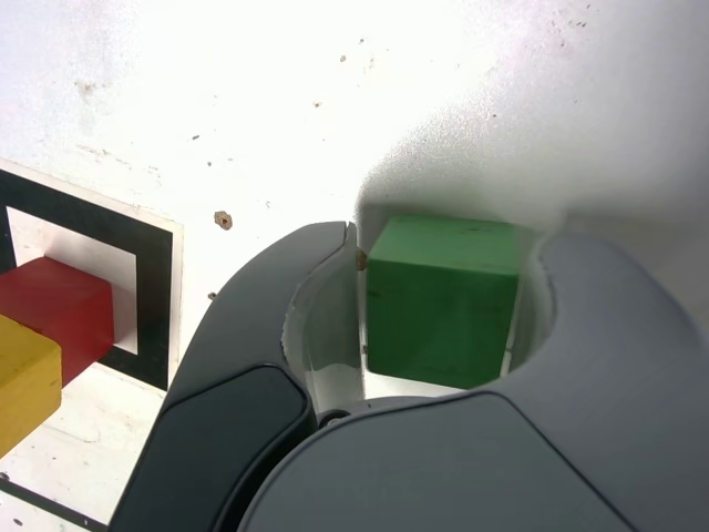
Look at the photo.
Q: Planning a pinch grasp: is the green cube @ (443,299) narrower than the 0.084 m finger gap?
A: yes
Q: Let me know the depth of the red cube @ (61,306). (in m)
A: ~0.186 m
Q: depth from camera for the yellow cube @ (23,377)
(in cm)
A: ~15.8 cm
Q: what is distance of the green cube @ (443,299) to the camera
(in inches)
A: ~4.5 in
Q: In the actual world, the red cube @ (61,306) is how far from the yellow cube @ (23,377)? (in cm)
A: ~3.6 cm
